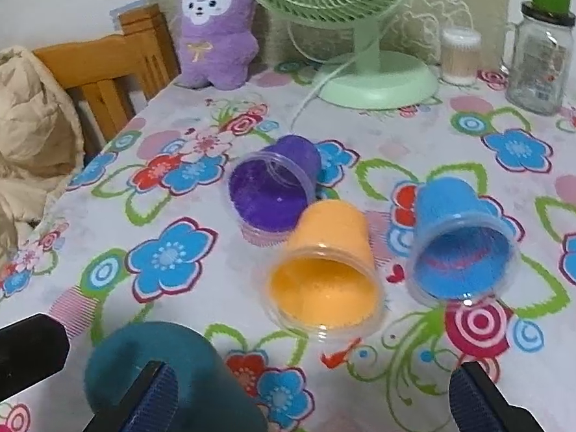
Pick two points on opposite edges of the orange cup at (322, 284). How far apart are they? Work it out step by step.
Physical size ≈ 9.0 cm
Endpoints: (305, 209), (334, 336)
Size in pixels = √((334 − 305)² + (336 − 209)²) = 130 px
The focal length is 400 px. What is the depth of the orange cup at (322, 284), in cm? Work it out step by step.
Distance from the camera = focal length × physical size / size in pixels = 400 × 9.0 / 130 = 27.7 cm
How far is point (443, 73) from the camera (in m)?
0.52
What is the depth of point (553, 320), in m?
0.25
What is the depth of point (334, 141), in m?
0.43
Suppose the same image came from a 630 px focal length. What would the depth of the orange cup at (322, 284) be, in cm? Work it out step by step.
Distance from the camera = focal length × physical size / size in pixels = 630 × 9.0 / 130 = 43.6 cm
